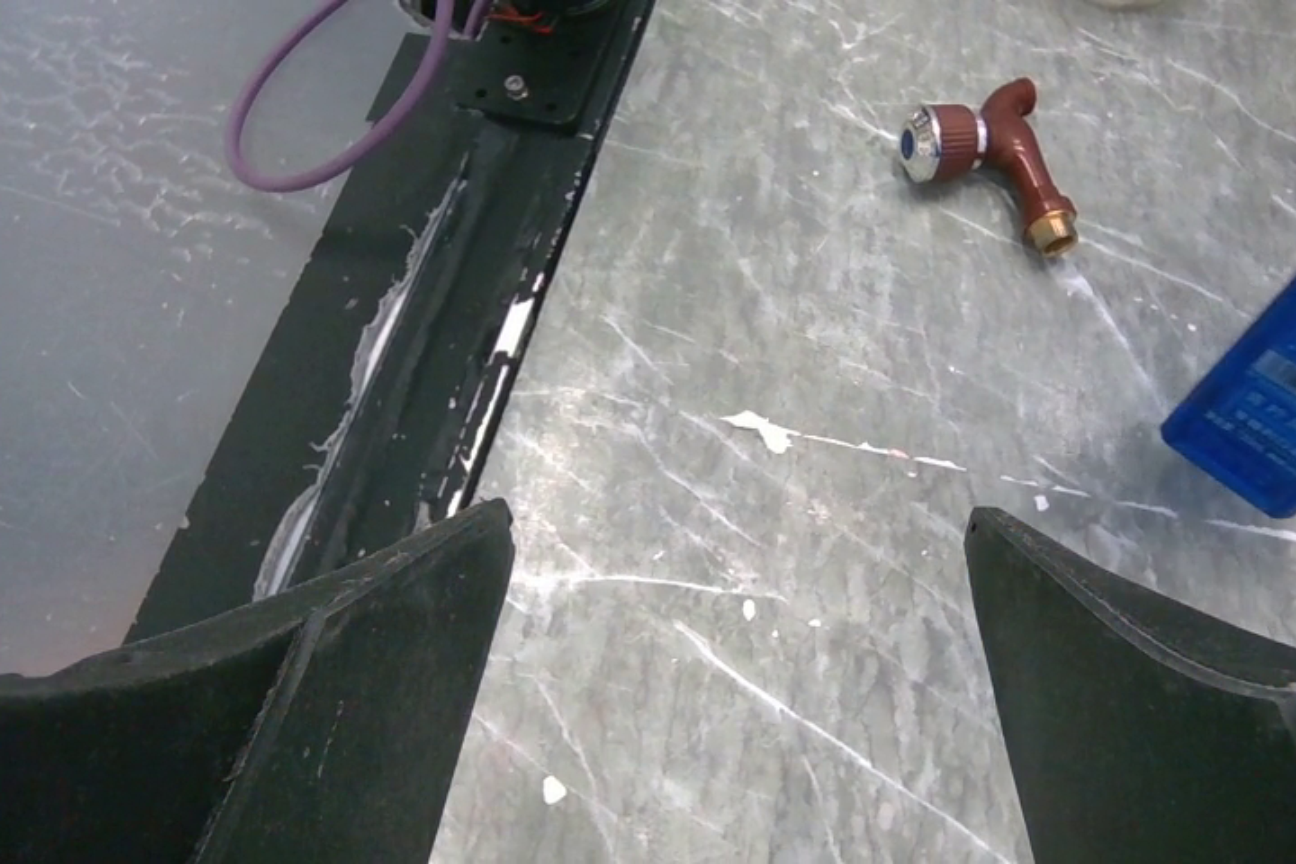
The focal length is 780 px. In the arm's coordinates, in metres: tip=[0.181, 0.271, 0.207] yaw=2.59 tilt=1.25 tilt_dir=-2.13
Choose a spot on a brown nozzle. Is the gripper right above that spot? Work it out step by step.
Brown nozzle: at (1017, 152)
Spot straight below the gripper: (740, 644)
Gap right in the image: about 0.138 m
Gap up in the image: about 0.241 m
Image right, in the arm's axes = (cos(yaw), sin(yaw)) = (cos(2.59), sin(2.59)) = (-0.852, 0.524)
Image up, in the arm's axes = (-sin(yaw), cos(yaw)) = (-0.524, -0.852)
Move = gap right * image right + gap up * image up = 0.138 * (-0.852, 0.524) + 0.241 * (-0.524, -0.852) = (-0.244, -0.133) m
Goal = tip + move = (0.181, 0.271) + (-0.244, -0.133) = (-0.063, 0.138) m
Length of the move = sqrt((-0.244)^2 + (-0.133)^2) = 0.278 m
Lined up (within 0.02 m)? 0.278 >= 0.02, so no
